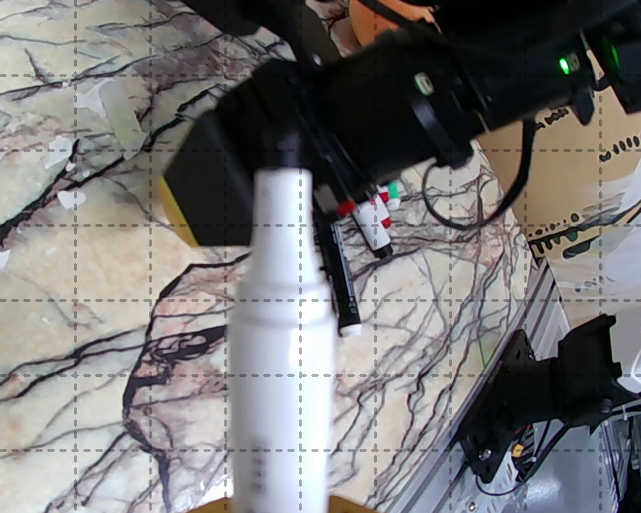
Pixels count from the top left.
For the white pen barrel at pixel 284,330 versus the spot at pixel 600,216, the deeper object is the spot at pixel 600,216.
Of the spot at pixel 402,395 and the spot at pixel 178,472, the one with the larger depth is the spot at pixel 402,395.
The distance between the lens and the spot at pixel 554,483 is 499 mm.
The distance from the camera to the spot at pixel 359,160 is 186 mm.
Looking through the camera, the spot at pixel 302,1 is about 195 mm away.
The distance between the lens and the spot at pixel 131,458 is 200 mm.
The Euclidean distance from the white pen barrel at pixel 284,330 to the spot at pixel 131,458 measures 188 mm.
